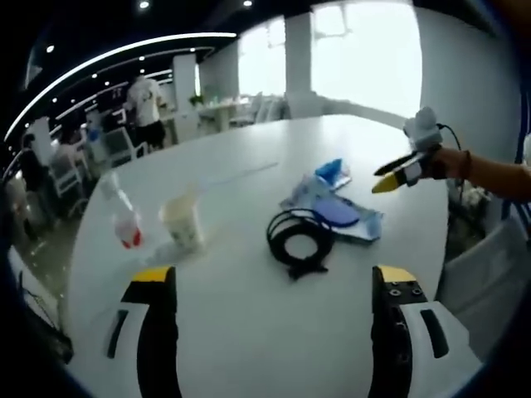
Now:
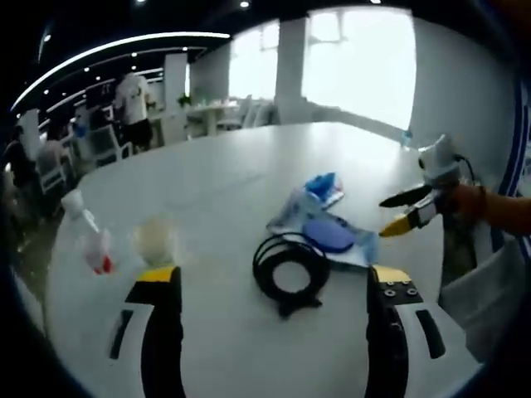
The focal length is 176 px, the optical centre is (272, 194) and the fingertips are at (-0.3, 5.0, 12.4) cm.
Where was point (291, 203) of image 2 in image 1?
[301, 186]
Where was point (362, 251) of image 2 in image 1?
[366, 226]
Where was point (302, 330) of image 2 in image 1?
[310, 291]
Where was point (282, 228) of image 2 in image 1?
[292, 206]
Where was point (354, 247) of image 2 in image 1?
[359, 223]
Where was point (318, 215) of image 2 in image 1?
[326, 197]
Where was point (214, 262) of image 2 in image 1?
[232, 234]
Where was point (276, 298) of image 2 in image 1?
[287, 263]
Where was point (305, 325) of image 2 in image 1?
[313, 287]
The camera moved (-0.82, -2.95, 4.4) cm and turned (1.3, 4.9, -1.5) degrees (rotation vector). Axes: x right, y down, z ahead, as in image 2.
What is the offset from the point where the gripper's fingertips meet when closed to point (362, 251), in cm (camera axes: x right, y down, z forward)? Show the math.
Match in image 1: (366, 226)
Lens distortion: too large to triangulate
Depth ≈ 27.9 cm
Right of the camera ≈ 16.5 cm
Down from the camera ≈ 10.4 cm
From the fingertips = (right, down, depth) − fingertips = (16.5, 10.4, 27.9) − (-0.3, 5.0, 12.4) = (16.8, 5.4, 15.5) cm
Between the fingers? no
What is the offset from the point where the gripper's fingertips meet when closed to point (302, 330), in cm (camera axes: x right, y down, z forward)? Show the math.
Match in image 1: (310, 291)
Lens distortion: too large to triangulate
Depth ≈ 17.5 cm
Right of the camera ≈ 3.9 cm
Down from the camera ≈ 17.5 cm
From the fingertips = (right, down, depth) − fingertips = (3.9, 17.5, 17.5) − (-0.3, 5.0, 12.4) = (4.2, 12.5, 5.1) cm
Between the fingers? no
